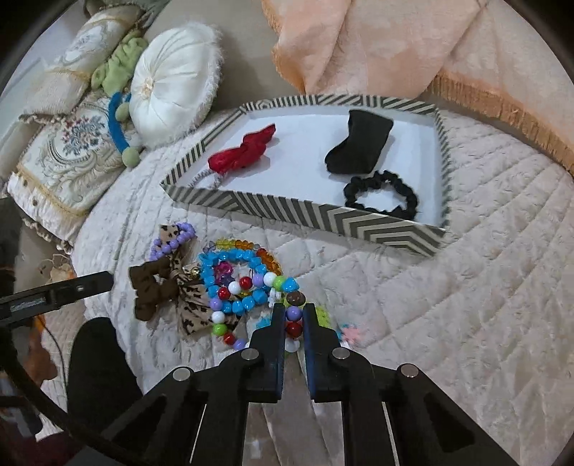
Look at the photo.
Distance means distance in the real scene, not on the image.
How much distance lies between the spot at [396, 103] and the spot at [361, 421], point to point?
33.9 cm
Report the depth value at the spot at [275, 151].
26.9 cm
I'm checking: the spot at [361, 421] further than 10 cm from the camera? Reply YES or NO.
NO
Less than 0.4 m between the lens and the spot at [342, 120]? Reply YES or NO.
YES
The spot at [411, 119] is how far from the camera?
23.3 cm
